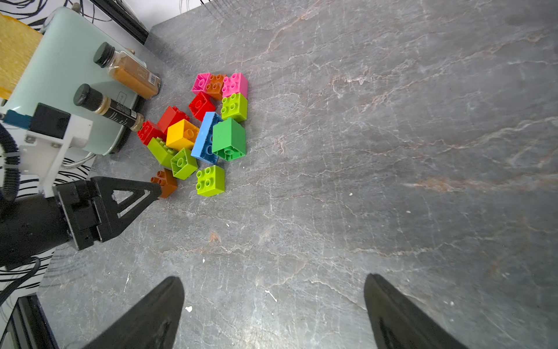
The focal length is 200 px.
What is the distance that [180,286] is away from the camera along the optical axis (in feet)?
0.311

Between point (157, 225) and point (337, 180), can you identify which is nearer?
point (337, 180)

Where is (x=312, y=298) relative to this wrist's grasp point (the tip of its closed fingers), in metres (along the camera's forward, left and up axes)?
(0.084, -0.036, -0.056)

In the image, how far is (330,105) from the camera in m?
0.225

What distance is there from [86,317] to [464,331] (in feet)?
1.674

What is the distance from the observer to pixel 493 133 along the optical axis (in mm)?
151

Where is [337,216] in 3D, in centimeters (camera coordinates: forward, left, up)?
(18.8, -6.2, -3.8)

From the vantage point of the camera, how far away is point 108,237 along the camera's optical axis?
0.216m

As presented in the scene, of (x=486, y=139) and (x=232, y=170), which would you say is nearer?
(x=486, y=139)

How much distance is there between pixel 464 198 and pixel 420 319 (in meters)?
0.131

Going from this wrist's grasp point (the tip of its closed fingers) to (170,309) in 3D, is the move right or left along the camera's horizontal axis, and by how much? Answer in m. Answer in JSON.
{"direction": "left", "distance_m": 0.046}

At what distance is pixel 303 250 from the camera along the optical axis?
0.194 meters

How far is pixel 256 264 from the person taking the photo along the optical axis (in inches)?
8.42

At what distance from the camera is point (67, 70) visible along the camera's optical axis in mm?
348

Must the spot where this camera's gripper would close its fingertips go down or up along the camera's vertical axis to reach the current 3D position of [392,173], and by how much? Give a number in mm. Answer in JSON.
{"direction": "up", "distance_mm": 51}

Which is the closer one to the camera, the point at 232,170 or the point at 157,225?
the point at 232,170

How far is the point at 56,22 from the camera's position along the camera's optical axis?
1.107ft

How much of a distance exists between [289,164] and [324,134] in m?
0.051

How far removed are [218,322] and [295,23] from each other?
1.251ft

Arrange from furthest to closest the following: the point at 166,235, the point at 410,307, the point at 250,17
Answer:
1. the point at 250,17
2. the point at 166,235
3. the point at 410,307

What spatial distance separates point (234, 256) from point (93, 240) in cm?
15.0

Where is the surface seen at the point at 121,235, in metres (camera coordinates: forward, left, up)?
(0.353, 0.275, -0.104)

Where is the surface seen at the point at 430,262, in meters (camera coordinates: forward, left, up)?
(0.148, -0.120, -0.063)

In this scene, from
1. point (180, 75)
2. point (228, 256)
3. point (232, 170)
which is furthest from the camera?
point (180, 75)

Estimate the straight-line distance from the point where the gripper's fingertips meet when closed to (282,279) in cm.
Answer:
11.3

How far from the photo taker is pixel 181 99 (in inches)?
15.12
